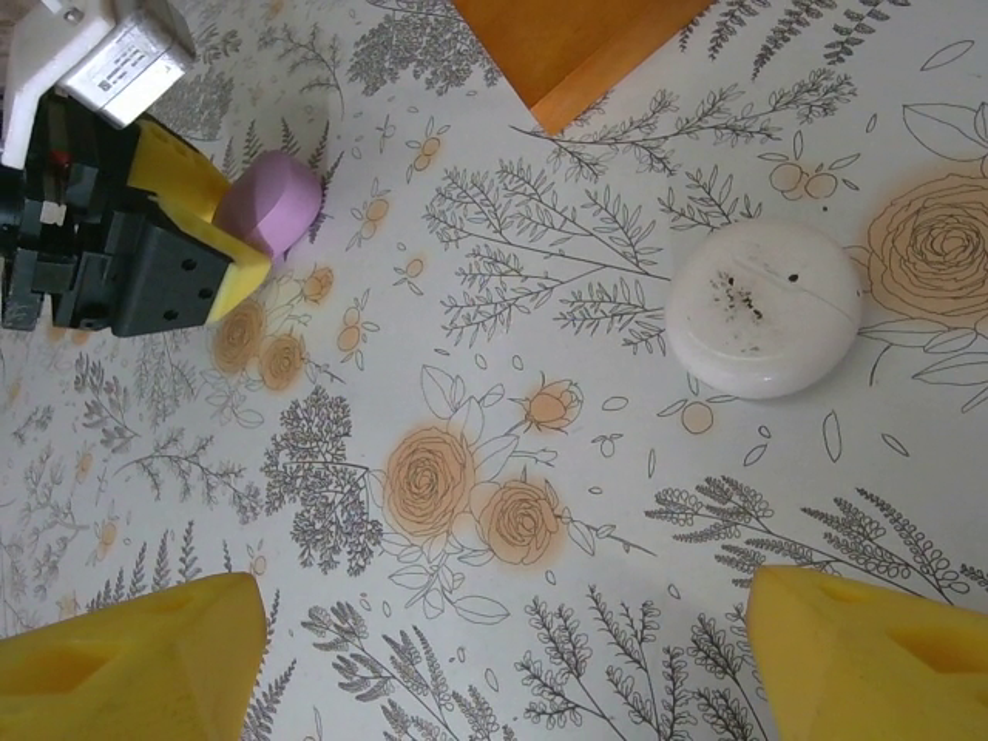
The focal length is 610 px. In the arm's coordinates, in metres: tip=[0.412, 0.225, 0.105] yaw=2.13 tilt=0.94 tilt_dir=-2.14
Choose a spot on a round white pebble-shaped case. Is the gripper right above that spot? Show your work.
Round white pebble-shaped case: pixel (763, 309)
Where the gripper would land: (669, 599)
Error right in the picture ≈ 0.040 m
Error up in the picture ≈ 0.068 m
Picture right, in the arm's axes = (cos(yaw), sin(yaw)) = (cos(2.13), sin(2.13)) = (-0.531, 0.848)
Picture up, in the arm's axes = (-sin(yaw), cos(yaw)) = (-0.848, -0.531)
Move = error right * picture right + error up * picture up = 0.040 * (-0.531, 0.848) + 0.068 * (-0.848, -0.531) = (-0.079, -0.002) m
Goal = tip + move = (0.412, 0.225) + (-0.079, -0.002) = (0.333, 0.223) m
Distance to move = sqrt((-0.079)^2 + (-0.002)^2) = 0.079 m
Lined up (within 0.02 m)? 0.079 >= 0.02, so no
